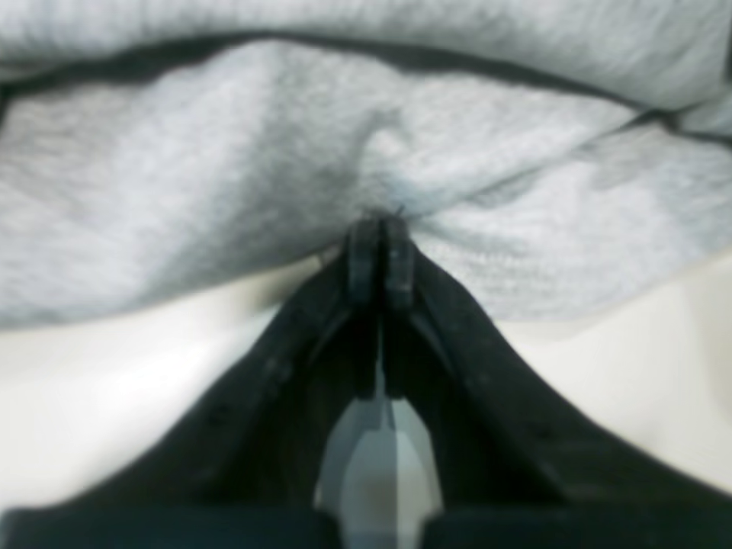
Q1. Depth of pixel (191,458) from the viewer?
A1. 6 cm

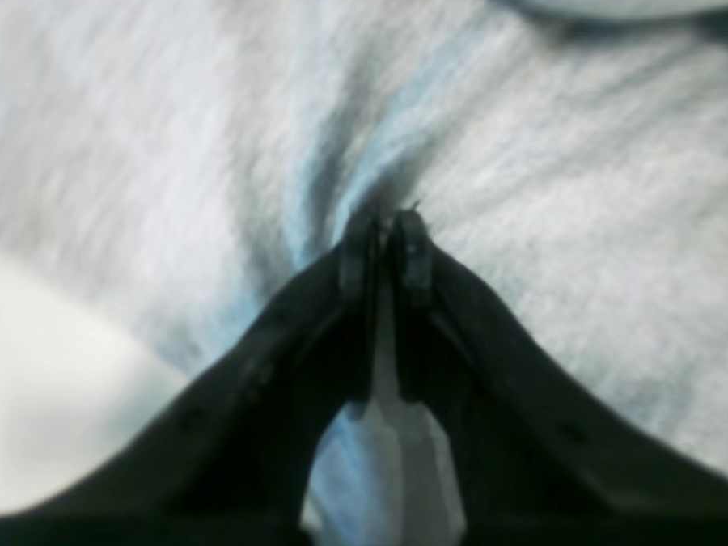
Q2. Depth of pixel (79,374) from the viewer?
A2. 14 cm

